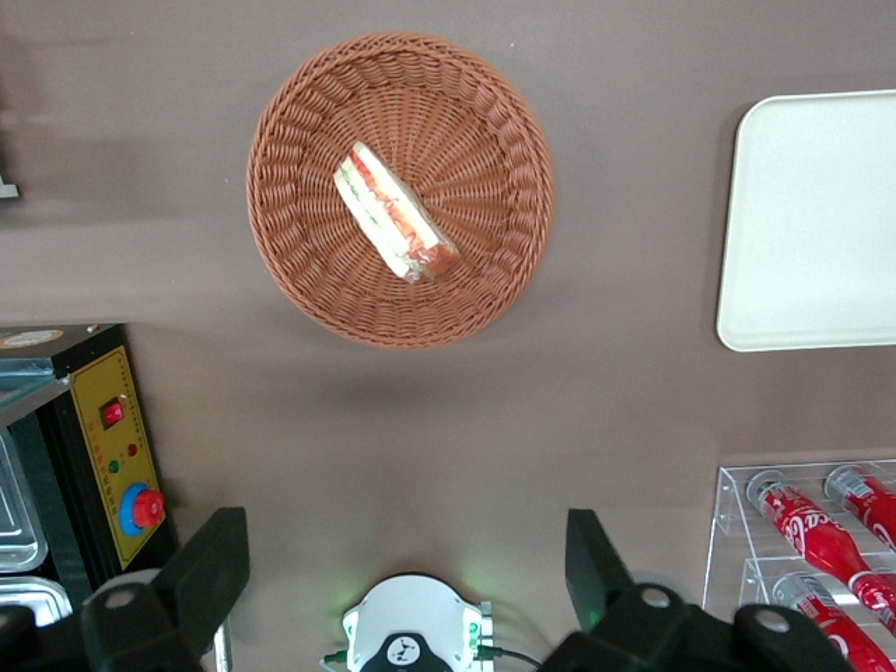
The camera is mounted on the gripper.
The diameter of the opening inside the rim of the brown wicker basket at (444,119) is 27.5 centimetres.
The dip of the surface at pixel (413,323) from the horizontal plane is 53 deg.
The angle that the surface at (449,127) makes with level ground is 2 deg.
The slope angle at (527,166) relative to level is 64 deg.
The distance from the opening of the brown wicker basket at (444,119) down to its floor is 4.5 centimetres.
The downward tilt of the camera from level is 72 deg.
